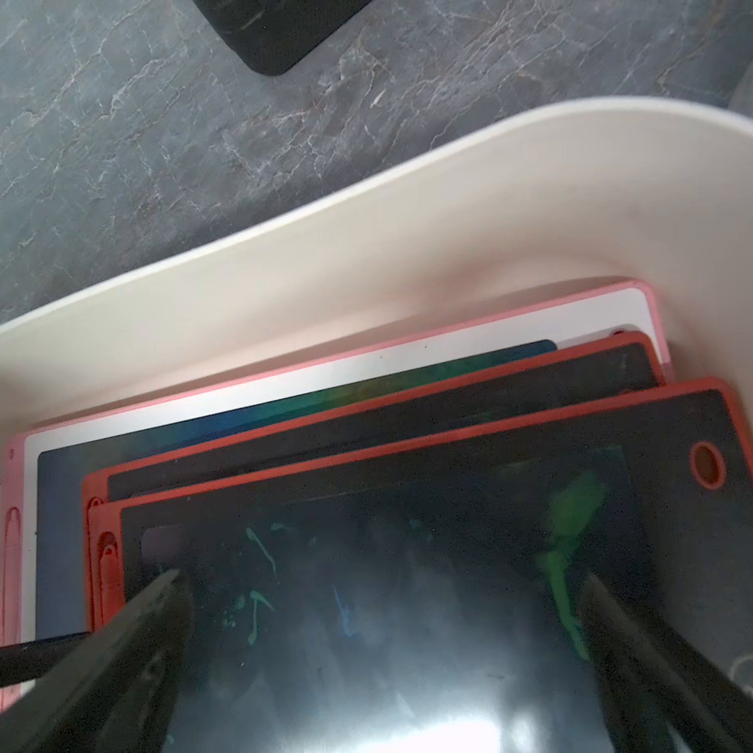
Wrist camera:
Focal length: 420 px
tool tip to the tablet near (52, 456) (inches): 7.6
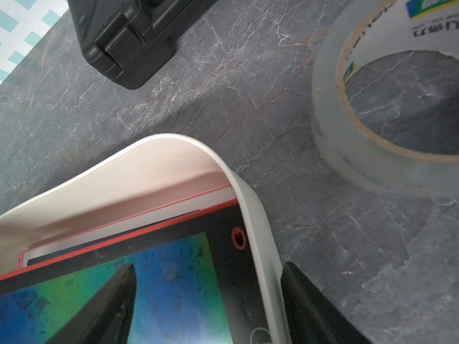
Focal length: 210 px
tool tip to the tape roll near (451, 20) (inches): 6.9
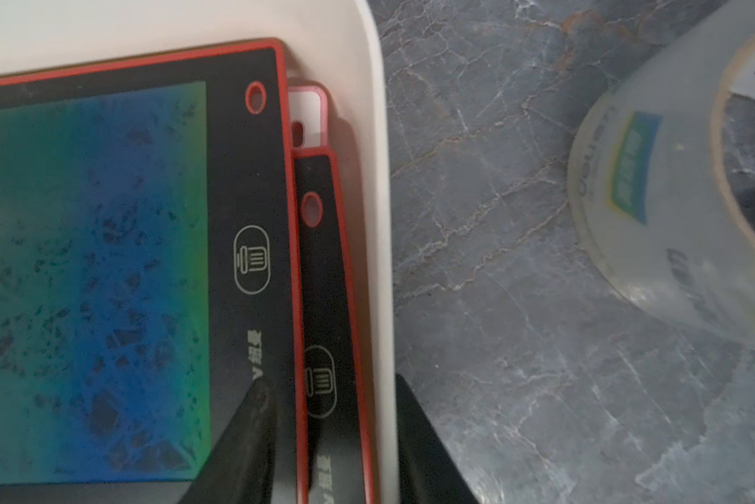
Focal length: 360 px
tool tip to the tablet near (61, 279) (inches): 3.9
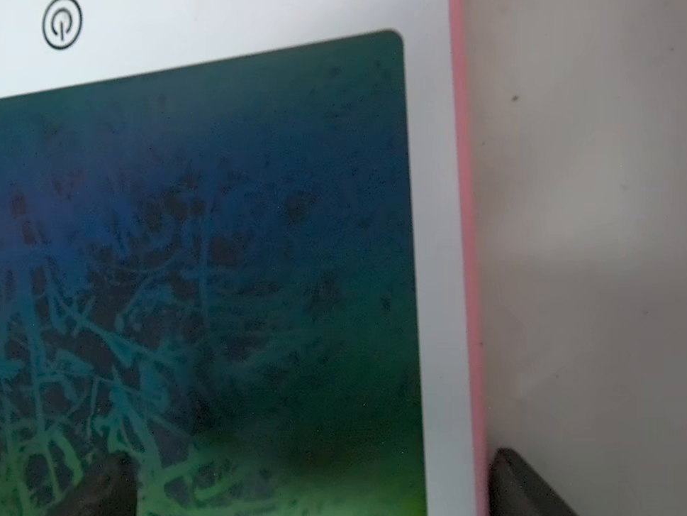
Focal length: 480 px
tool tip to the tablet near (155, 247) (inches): 2.3
